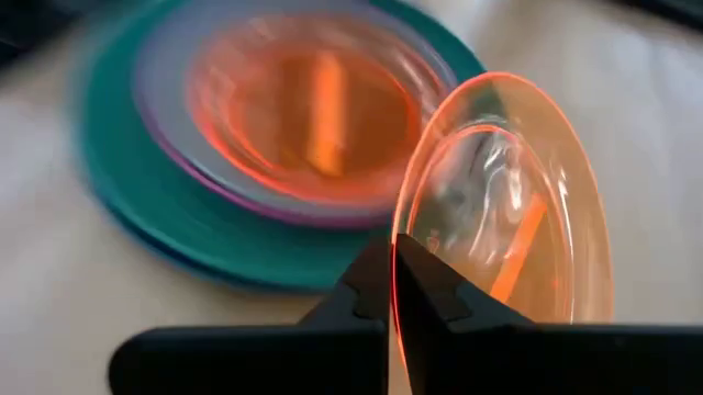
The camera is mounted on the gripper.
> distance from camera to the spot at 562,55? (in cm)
34.8
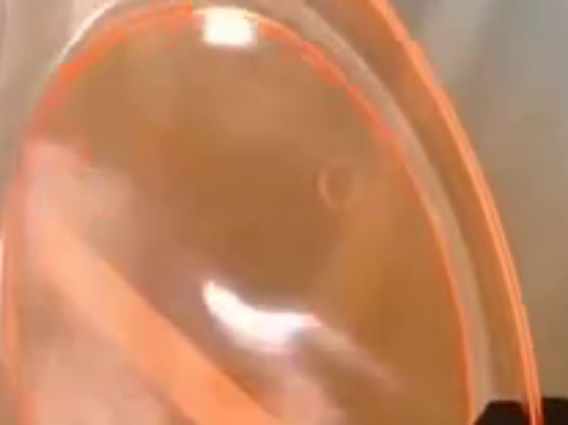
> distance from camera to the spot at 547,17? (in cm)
15.3
